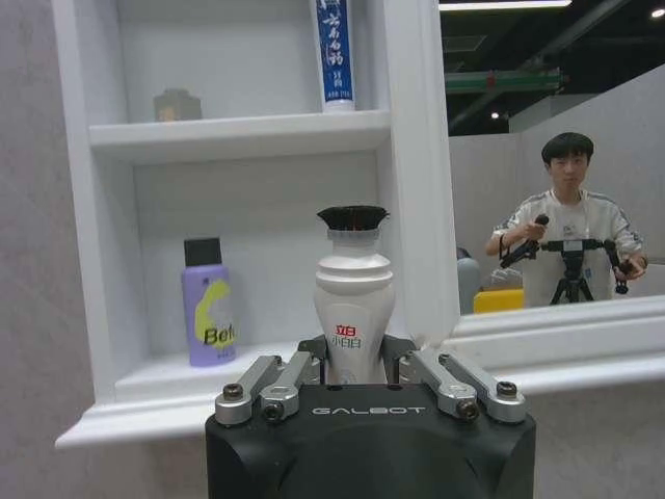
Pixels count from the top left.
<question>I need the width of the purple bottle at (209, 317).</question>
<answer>Around 1.6 inches across.</answer>
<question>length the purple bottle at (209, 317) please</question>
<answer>About 4.6 inches.</answer>
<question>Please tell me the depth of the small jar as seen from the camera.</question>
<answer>Depth: 15.1 inches.</answer>
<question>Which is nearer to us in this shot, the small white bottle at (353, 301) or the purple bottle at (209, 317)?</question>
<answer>The small white bottle is nearer.</answer>
